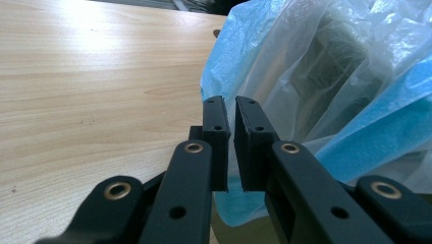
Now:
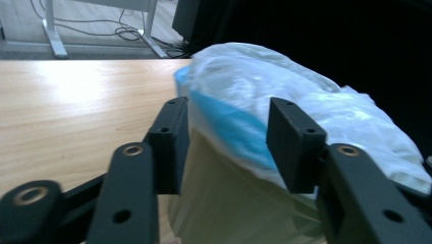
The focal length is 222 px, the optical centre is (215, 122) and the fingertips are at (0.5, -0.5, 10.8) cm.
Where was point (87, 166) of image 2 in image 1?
[110, 136]
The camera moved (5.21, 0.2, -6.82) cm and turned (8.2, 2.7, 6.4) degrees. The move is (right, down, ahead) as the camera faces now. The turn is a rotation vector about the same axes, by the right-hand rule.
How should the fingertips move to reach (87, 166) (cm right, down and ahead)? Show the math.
In image 1: (110, 136)
Lens distortion: small
Corrected for the turn = (110, 136) rotated by (-8.2, -2.7, -6.4) degrees = (98, 182)
Parallax in y = 182 − 166 = 16 px
Pixels from centre = 182 − 122 = 60 px
Depth = (focal length × move down − pixels from centre × move ahead) / parallax = (222 × 0.2 − 60 × (-6.82)) / 16 = (44.4 − (-409.2)) / 16 = 453.6 / 16 = 28.4 cm
Right of the camera ≈ -16.7 cm
Down from the camera ≈ 5.7 cm
Offset = (right, down, depth) − fingertips = (-16.7, 5.7, 28.4) − (0.5, -0.5, 10.8) = (-17.2, 6.2, 17.6) cm
Is that point where the fingertips would close? no
